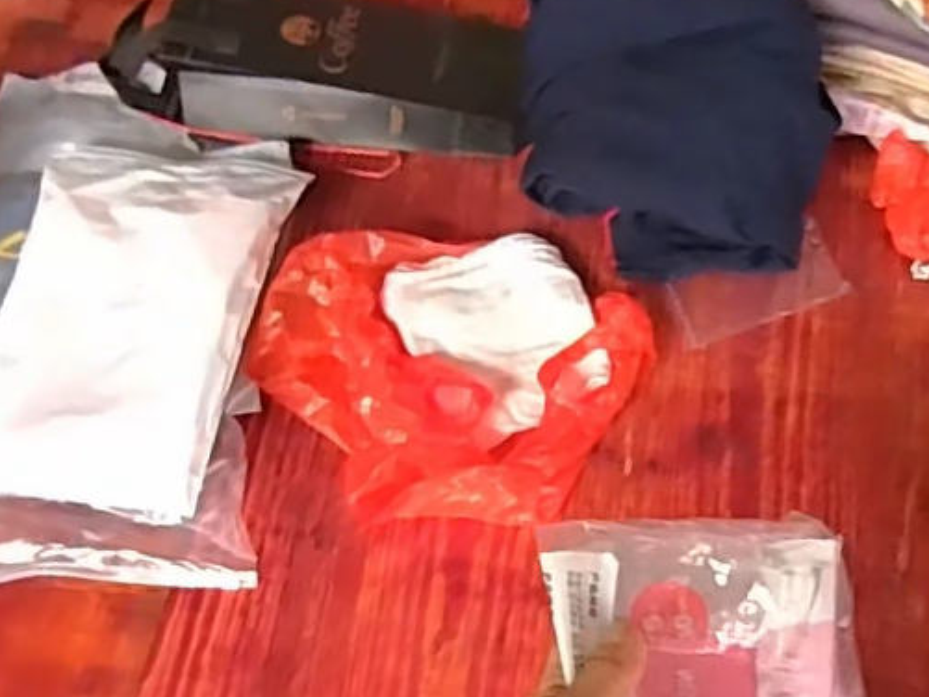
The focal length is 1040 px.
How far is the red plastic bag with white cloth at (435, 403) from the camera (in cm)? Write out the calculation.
Endpoints: (247, 363), (652, 363)
True size: about 31.5 cm
Apparent size = 652 - 247 = 405 px
Depth = focal length * true size / apparent size = 1040 * 31.5 / 405 = 80.9 cm
